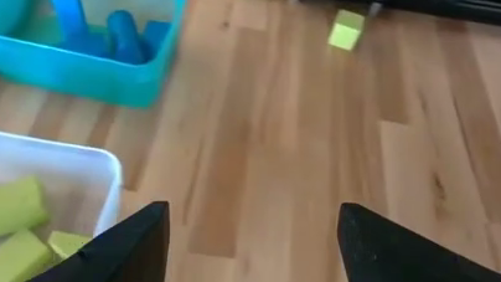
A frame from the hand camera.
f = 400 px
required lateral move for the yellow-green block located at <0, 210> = left
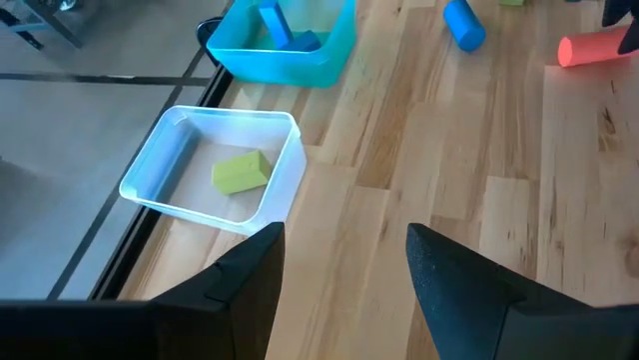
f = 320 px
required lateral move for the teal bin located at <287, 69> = left
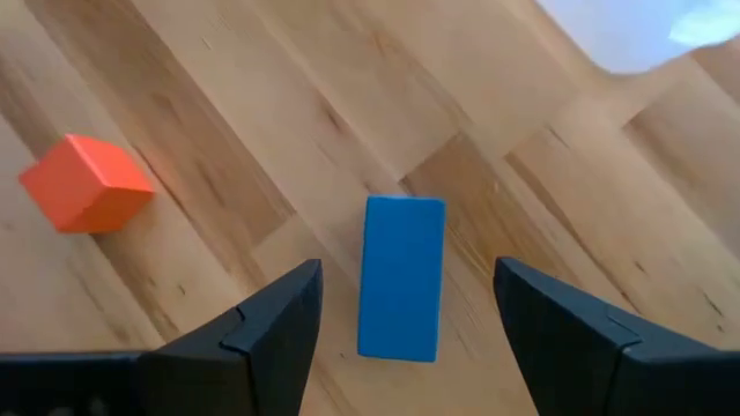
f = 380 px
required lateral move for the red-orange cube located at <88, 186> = left
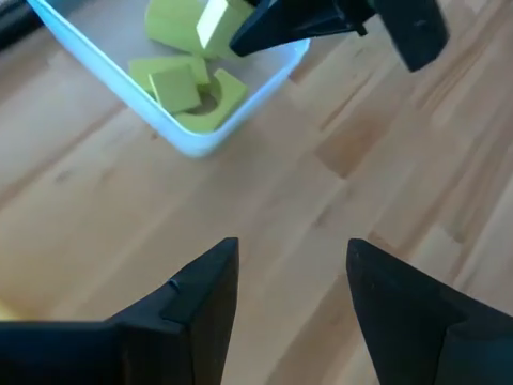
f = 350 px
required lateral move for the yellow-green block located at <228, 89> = left
